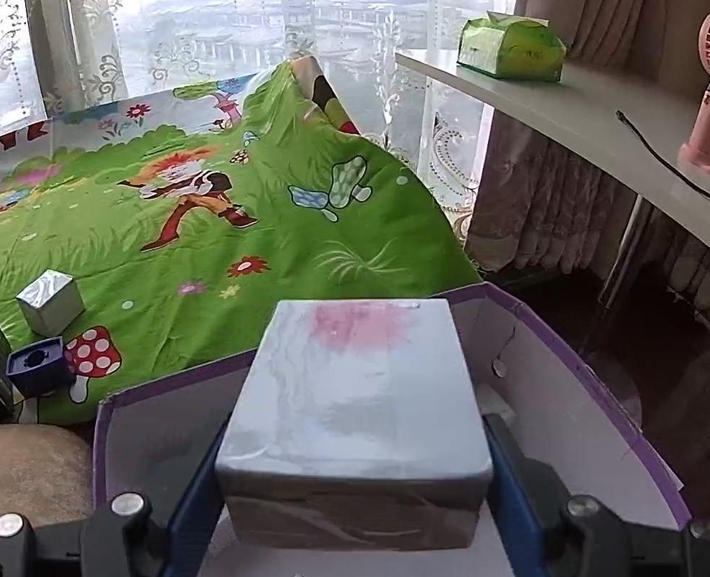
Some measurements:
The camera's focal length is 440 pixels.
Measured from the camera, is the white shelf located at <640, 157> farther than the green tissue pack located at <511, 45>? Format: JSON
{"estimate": false}

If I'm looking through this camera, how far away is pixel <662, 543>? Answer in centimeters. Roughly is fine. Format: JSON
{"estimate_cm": 6}

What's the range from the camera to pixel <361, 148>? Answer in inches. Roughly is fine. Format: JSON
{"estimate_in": 16}

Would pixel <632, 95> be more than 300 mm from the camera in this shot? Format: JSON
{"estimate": true}

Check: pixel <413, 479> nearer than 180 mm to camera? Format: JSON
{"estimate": true}

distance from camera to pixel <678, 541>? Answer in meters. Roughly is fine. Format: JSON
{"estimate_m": 0.06}

